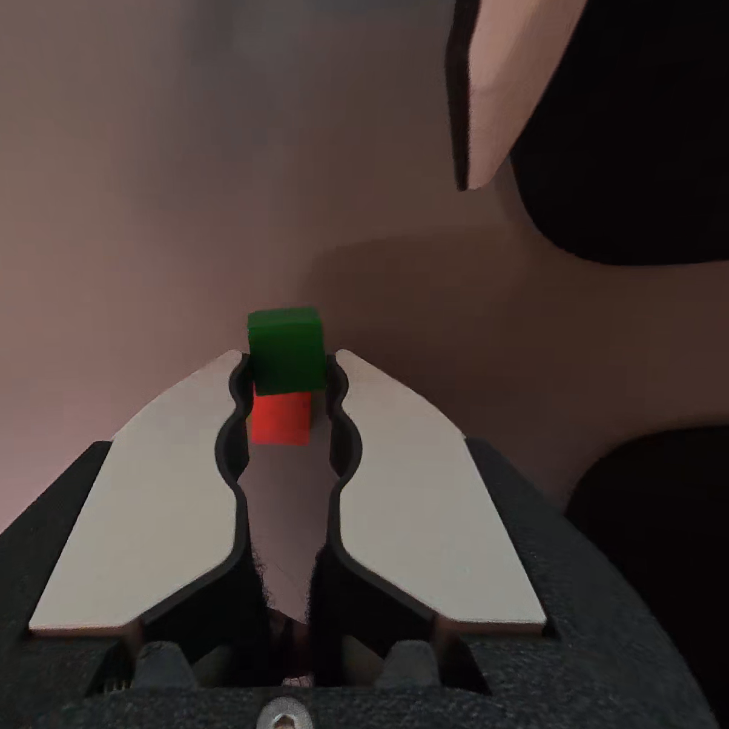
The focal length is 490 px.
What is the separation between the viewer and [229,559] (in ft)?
0.222

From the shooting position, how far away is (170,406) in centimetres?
9.8

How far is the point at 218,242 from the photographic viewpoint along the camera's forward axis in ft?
0.579

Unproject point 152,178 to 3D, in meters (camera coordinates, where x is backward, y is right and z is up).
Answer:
(-0.171, -0.078, 0.067)

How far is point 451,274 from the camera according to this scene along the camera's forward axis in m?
0.191

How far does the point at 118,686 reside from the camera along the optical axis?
5.7 cm

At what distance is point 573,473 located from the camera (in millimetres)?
205

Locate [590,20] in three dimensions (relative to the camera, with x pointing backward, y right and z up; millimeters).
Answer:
(-171, 67, 105)

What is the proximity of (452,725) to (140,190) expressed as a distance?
0.182m

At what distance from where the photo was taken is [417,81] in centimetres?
18.3

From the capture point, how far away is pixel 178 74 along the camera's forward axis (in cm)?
17.0

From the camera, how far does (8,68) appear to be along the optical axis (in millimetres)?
160

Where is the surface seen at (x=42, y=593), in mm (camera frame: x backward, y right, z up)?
(-59, -44, -32)
